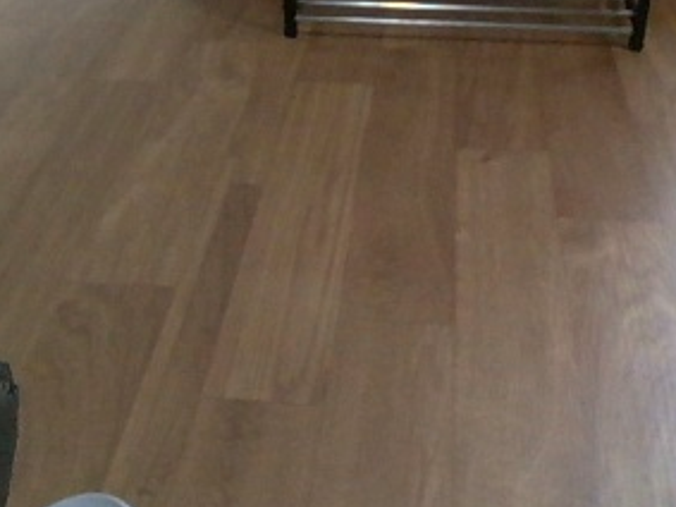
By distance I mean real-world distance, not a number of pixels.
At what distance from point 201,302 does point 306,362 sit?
131 millimetres

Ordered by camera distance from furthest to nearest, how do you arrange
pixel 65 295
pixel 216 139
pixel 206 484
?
pixel 216 139 > pixel 65 295 > pixel 206 484

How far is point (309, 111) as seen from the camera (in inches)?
48.11

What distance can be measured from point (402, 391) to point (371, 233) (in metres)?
0.23

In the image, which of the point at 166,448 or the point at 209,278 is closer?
the point at 166,448

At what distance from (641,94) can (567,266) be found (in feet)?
1.40

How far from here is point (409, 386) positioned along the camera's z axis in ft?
2.68

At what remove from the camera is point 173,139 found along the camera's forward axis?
3.794ft

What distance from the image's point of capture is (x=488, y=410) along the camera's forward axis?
0.79 m

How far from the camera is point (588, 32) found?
56.18 inches

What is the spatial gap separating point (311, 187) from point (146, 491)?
1.443 feet

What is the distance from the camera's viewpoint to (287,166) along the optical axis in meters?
1.11

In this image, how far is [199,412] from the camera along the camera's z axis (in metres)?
0.79

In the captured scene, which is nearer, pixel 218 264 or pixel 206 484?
pixel 206 484

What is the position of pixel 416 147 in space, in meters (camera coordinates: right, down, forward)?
(0.095, -0.130, 1.148)

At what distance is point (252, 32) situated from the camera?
4.672 ft

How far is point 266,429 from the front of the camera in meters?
0.78

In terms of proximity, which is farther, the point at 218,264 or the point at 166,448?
the point at 218,264

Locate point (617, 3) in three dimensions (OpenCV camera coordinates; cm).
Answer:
(45.1, -40.4, 151.0)

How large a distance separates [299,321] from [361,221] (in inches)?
6.87

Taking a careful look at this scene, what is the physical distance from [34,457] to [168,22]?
2.870 feet

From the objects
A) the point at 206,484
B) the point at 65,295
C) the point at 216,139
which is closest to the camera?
the point at 206,484

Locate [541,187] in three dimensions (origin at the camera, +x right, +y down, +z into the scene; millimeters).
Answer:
(229, -75, 1072)
